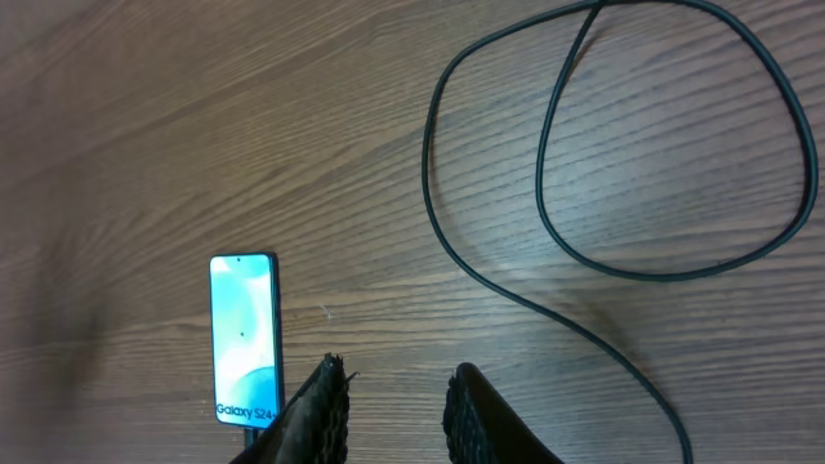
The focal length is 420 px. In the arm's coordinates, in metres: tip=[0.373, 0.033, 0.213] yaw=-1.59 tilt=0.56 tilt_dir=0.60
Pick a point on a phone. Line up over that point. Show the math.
Phone: pixel (248, 361)
Spot straight below the gripper: (514, 284)
Error right in the image ≈ -0.233 m
Error up in the image ≈ -0.079 m
Image right, in the arm's axes = (cos(yaw), sin(yaw)) = (cos(-1.59), sin(-1.59)) = (-0.019, -1.000)
Image up, in the arm's axes = (-sin(yaw), cos(yaw)) = (1.000, -0.019)
Move = error right * image right + error up * image up = -0.233 * (-0.019, -1.000) + (-0.079) * (1.000, -0.019) = (-0.075, 0.235) m
Target = tip + move = (0.373, 0.033) + (-0.075, 0.235) = (0.298, 0.268) m
Length of the move = sqrt((-0.075)^2 + 0.235^2) = 0.247 m
Lined up before moving (within 0.02 m)? 0.247 >= 0.02, so no
